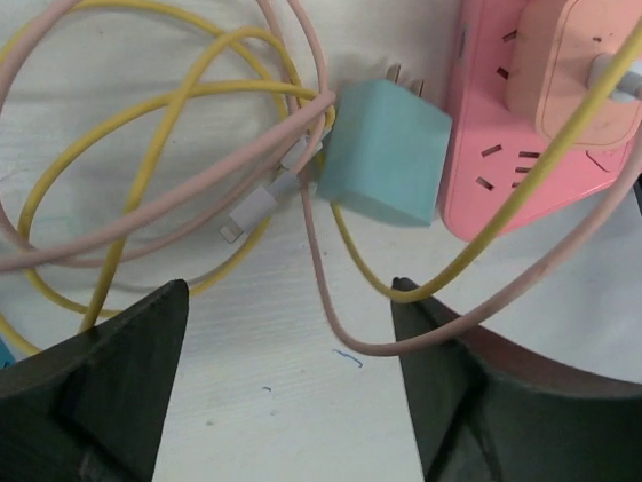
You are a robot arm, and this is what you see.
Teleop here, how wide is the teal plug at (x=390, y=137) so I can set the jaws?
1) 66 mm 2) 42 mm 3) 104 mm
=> 2
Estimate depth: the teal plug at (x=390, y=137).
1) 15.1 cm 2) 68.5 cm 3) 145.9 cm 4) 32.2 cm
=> 1
